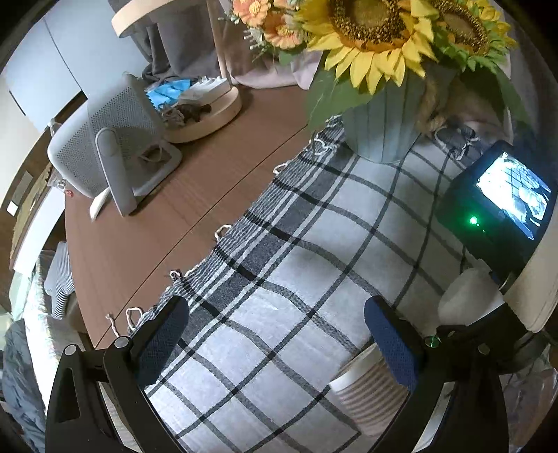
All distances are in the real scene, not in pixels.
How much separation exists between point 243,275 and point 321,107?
0.17 meters

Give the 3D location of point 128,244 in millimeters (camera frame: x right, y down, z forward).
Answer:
(-218, 12, 263)

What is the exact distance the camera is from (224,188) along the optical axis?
10.74 inches

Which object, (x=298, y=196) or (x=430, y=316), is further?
(x=298, y=196)

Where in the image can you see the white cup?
(467, 296)

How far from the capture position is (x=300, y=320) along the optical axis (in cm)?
18.3

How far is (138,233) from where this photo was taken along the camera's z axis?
26.7 centimetres

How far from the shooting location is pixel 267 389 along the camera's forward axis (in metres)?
0.16

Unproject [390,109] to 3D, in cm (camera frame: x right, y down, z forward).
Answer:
(11.1, -12.4, 16.0)

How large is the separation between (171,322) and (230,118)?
1.174 ft

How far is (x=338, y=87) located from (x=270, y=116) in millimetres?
249

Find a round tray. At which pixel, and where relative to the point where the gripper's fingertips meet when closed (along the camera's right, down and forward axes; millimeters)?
(206, 112), offset (-124, -255, 189)

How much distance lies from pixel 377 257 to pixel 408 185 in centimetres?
11.1

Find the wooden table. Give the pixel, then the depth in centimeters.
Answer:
[157, 227], 26.6 centimeters

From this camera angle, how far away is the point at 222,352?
180 mm

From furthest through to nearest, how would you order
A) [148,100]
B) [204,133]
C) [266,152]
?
[204,133], [266,152], [148,100]

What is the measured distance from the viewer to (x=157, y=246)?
251mm

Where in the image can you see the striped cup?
(370, 394)

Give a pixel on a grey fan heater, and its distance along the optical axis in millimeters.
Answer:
(112, 146), 188 millimeters

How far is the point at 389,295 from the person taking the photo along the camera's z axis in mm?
178

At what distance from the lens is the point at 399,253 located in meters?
0.19

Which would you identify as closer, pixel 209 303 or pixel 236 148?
pixel 209 303
